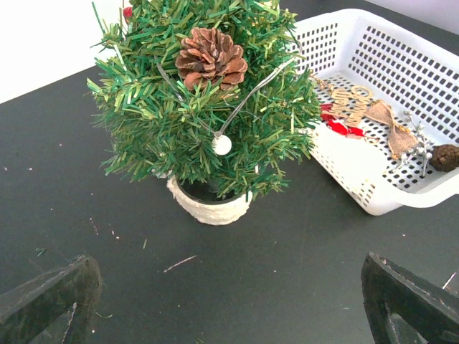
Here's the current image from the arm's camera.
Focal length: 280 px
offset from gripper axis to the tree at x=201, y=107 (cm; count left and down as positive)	[1.9, -3.5]
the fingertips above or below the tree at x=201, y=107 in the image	below
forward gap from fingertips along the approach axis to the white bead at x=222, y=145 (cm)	12.7
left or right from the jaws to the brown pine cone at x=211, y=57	left
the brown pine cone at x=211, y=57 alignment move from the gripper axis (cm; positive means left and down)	[1.3, -6.1]
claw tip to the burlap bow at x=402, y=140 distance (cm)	42.4
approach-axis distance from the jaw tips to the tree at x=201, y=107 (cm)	9.2
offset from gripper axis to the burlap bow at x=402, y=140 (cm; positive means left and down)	[-25.4, 6.6]
